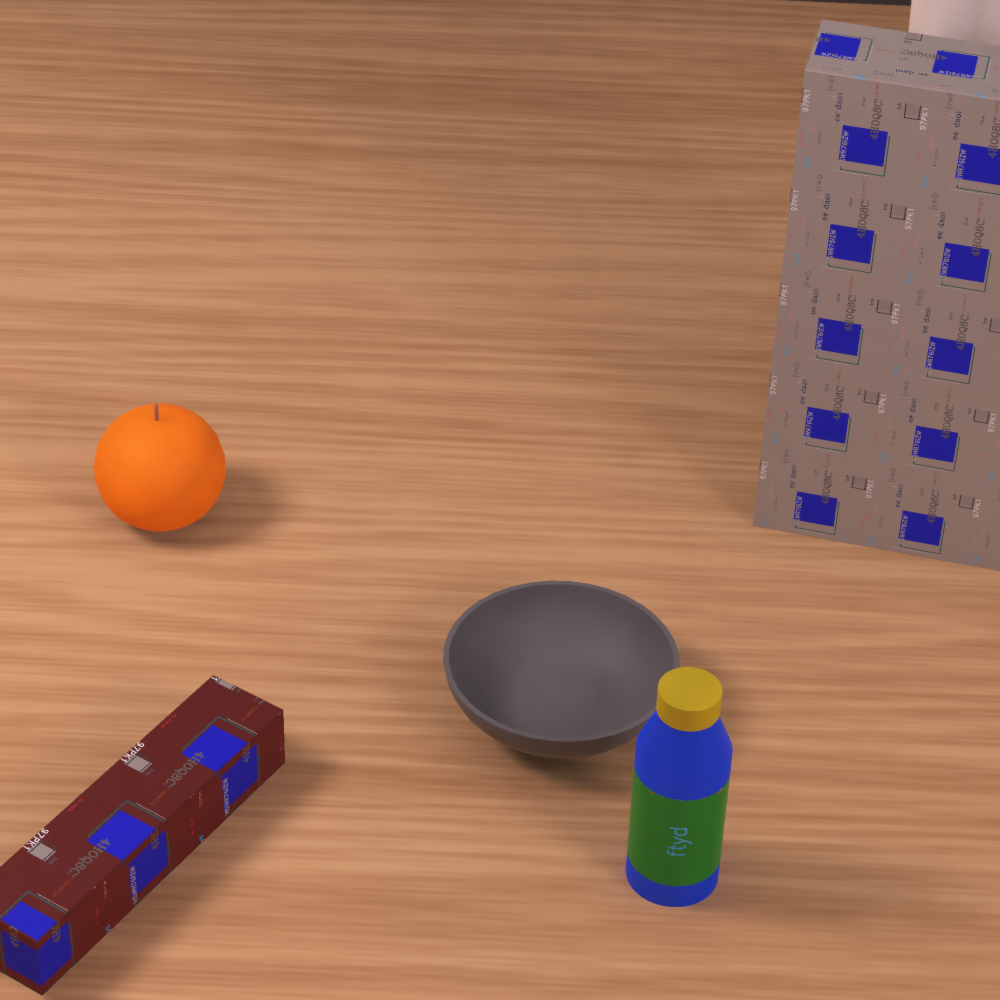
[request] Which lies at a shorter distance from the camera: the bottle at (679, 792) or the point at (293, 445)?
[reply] bottle at (679, 792)
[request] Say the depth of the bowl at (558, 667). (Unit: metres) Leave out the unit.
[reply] 1.45
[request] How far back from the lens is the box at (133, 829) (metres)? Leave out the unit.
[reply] 1.30
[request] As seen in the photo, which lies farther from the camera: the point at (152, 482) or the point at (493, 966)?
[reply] point at (152, 482)
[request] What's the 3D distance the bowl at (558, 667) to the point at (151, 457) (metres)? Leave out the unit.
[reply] 0.25
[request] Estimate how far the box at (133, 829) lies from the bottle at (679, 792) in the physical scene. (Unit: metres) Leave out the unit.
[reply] 0.26
